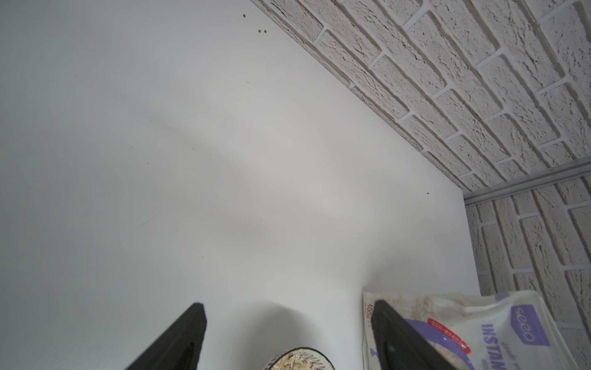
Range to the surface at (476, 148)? 58.4 centimeters.
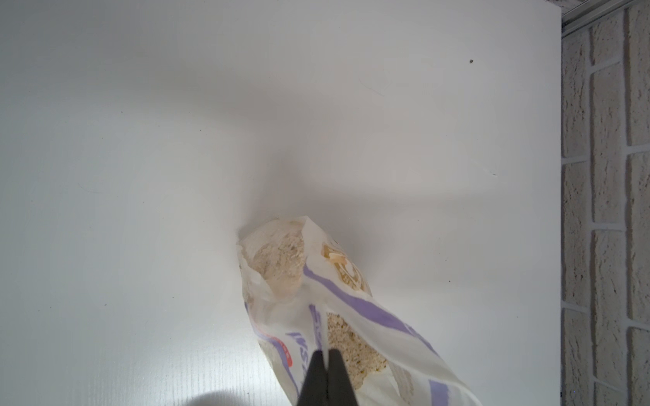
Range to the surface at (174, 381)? 24.9 centimeters.
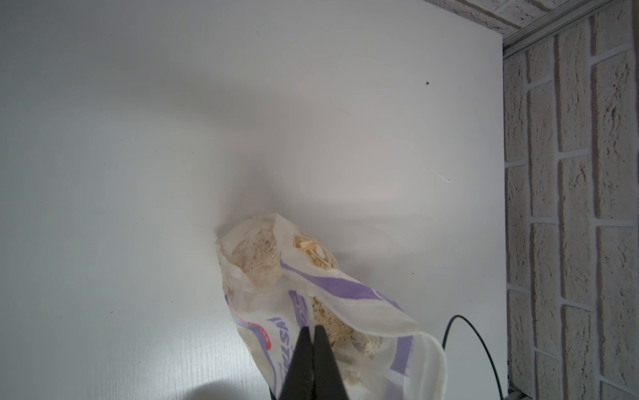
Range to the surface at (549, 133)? 44.7 centimeters.
